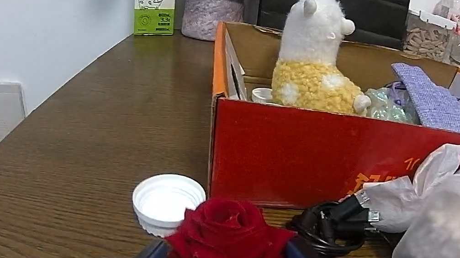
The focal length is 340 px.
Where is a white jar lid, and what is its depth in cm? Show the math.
Position in the image: (166, 202)
Edge pixels: (139, 224), (186, 176)
Size in the image = √((186 − 139)² + (224 − 176)²) = 67 px
True size ≈ 4.0 cm
Distance = focal length × true size / size in the image = 340 × 4.0 / 67 = 20.3 cm
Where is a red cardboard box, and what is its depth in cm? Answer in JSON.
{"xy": [322, 154], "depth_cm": 18.7}
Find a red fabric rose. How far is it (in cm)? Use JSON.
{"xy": [230, 250], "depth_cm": 13.9}
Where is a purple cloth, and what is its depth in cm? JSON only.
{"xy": [441, 100], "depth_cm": 26.1}
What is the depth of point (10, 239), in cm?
16.8
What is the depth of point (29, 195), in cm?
20.2
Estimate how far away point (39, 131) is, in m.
0.271
